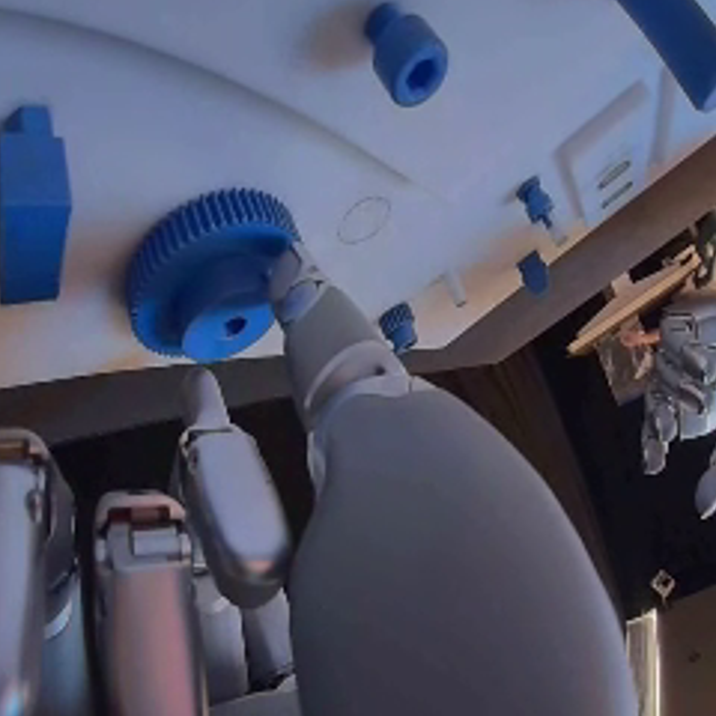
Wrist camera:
Operator: Could you estimate how far the blue block located at (34,198) is from the camera? Tell me briefly.
Robot: 0.050 m, roughly.
Operator: Camera distance of the point at (79,168)? Tell me briefly.
Robot: Close to 0.074 m.
Operator: Quick one: depth of the point at (76,305)? Tell me briefly.
Robot: Looks like 0.105 m.
Operator: In terms of distance to the camera, which is greater: the point at (85,374) or the point at (114,246)? Tell me briefly.
Robot: The point at (85,374) is further.
Operator: Given the point at (144,356) and the point at (663,493), return the one farther from the camera. Tell me briefly.
Robot: Farther: the point at (663,493)
Operator: Could you estimate how far the point at (586,249) is from the camera? Tell me briefly.
Robot: I'd say 0.366 m.
